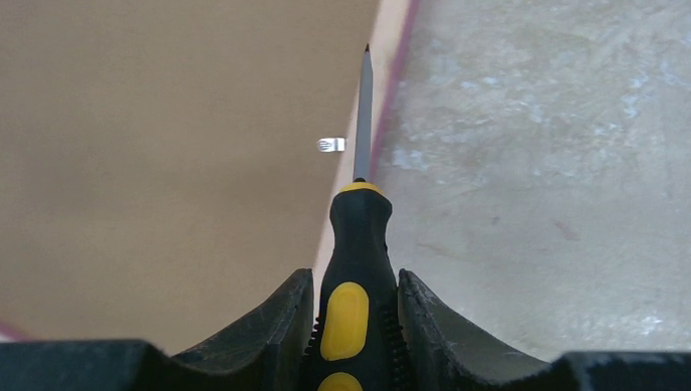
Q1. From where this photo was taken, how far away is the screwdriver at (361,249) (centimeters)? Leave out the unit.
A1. 12.7

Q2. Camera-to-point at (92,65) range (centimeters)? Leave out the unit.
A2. 30.2

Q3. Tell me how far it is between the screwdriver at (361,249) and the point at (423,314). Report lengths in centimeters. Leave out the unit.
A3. 3.3

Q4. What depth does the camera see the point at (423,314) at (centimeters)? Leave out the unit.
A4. 9.8

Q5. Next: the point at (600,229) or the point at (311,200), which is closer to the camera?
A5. point at (600,229)

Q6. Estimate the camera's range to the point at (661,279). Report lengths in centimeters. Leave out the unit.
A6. 21.1

